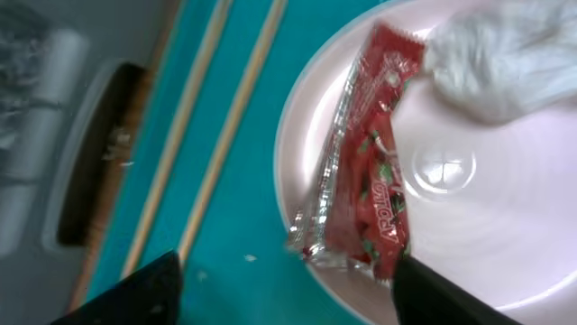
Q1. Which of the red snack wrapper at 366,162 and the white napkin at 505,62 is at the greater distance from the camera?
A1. The red snack wrapper

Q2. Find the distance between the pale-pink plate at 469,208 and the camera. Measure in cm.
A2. 16 cm

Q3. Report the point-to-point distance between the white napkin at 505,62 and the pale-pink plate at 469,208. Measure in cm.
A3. 8 cm

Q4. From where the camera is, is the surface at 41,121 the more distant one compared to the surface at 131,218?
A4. No

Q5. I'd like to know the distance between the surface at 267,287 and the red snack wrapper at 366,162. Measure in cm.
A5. 10 cm

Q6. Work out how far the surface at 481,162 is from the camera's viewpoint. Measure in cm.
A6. 16 cm

